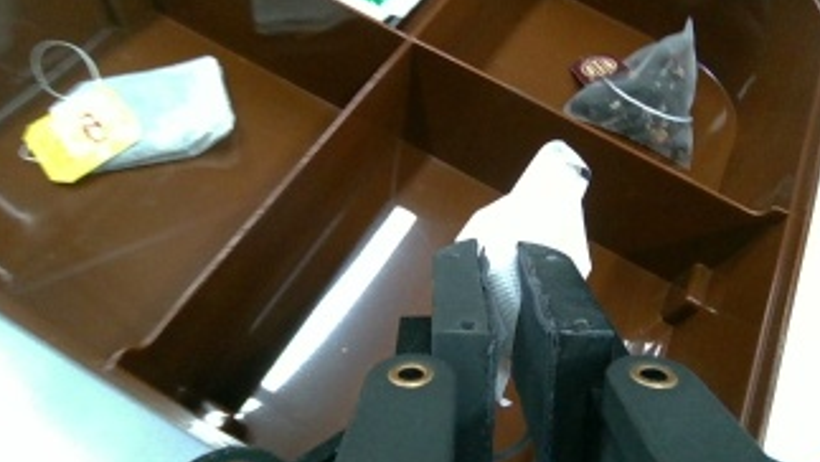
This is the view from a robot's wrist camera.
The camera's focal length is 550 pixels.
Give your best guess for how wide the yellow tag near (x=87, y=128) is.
1.3 in.
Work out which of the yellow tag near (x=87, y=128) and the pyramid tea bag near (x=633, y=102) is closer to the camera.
The yellow tag.
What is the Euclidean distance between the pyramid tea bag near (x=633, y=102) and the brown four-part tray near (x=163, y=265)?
7.1 in.
